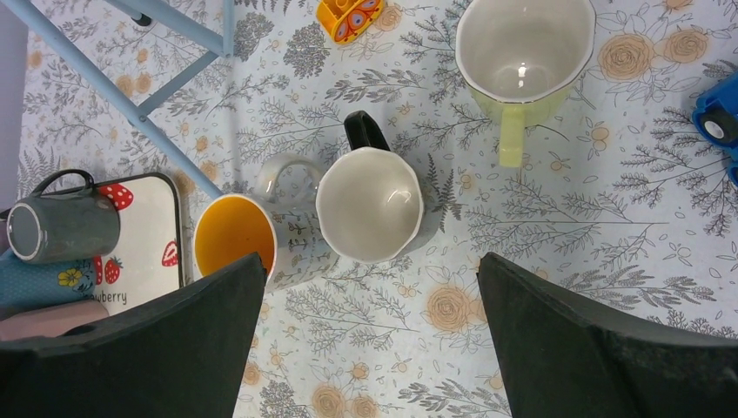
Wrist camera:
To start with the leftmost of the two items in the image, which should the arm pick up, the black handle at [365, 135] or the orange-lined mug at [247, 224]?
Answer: The orange-lined mug
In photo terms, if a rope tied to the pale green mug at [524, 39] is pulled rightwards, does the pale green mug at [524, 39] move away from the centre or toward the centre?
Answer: Away from the centre
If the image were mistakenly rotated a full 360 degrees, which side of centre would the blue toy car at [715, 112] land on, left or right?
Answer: Right
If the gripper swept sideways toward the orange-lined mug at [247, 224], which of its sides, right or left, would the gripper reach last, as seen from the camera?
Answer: Left
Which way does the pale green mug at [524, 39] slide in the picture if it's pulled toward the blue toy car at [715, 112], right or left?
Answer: Right
